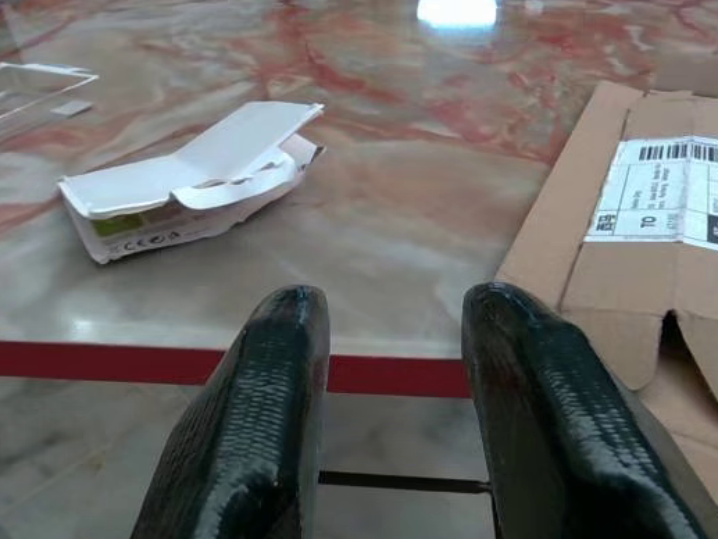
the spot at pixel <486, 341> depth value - 0.086 m.
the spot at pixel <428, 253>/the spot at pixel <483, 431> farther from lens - The spot at pixel <428, 253>.
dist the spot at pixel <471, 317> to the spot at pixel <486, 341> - 0.010 m.
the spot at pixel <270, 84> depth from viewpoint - 0.391 m.
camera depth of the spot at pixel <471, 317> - 0.095 m.
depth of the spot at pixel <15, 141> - 0.331 m.
